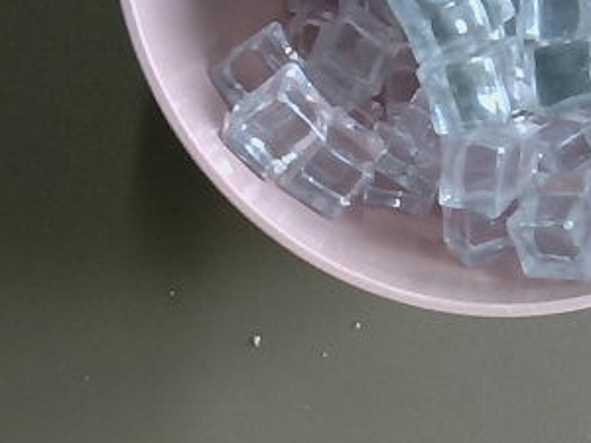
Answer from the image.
### The surface at (424,138) is how far from the camera in millimetres?
Depth: 266 mm.

### How far is the surface at (473,239) away from the surface at (278,50) in millimetres?
~83 mm

### Is the surface at (278,50) at less than 500 mm from the camera?
yes

